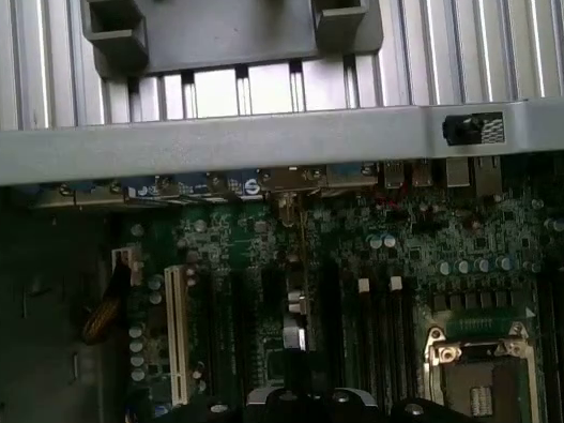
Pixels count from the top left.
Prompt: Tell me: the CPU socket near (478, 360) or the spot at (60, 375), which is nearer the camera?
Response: The spot at (60, 375) is closest.

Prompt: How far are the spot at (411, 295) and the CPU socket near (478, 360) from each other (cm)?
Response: 6.3 centimeters

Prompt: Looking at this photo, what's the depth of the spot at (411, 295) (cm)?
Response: Roughly 27.9 centimeters.

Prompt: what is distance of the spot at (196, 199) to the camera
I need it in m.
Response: The spot at (196, 199) sits about 0.234 meters away.

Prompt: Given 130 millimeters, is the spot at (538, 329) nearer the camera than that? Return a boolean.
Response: false

